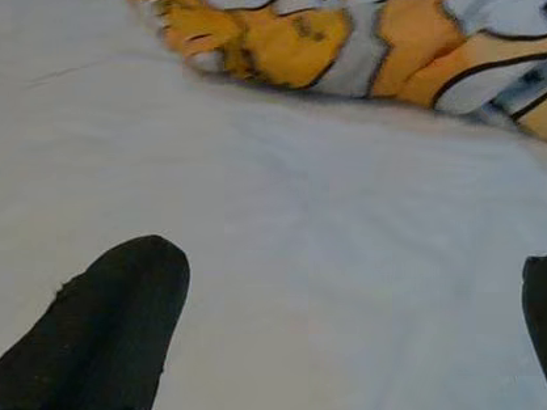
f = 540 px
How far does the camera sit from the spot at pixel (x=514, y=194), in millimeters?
362 millimeters
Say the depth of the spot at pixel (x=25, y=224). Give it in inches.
16.1 inches
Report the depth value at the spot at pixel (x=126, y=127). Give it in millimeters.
498 millimeters
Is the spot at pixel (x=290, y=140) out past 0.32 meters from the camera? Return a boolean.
true
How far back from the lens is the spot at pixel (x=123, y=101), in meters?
0.535 meters
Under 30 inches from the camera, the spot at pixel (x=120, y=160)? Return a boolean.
true
